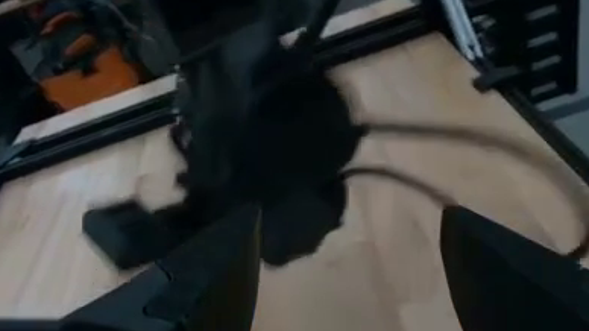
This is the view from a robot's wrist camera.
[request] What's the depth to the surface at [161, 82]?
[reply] Roughly 90.5 centimeters from the viewpoint.
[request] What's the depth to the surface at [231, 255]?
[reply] Roughly 8.0 centimeters from the viewpoint.
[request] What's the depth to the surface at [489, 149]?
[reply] Roughly 51.2 centimeters from the viewpoint.
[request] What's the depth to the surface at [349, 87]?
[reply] Roughly 70.0 centimeters from the viewpoint.
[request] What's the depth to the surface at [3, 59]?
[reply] Roughly 312.7 centimeters from the viewpoint.
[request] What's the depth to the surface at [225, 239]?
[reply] Roughly 8.7 centimeters from the viewpoint.
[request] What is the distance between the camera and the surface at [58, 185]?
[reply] Maybe 74.4 centimeters.
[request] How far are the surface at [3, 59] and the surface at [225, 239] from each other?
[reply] My estimate is 360.2 centimeters.
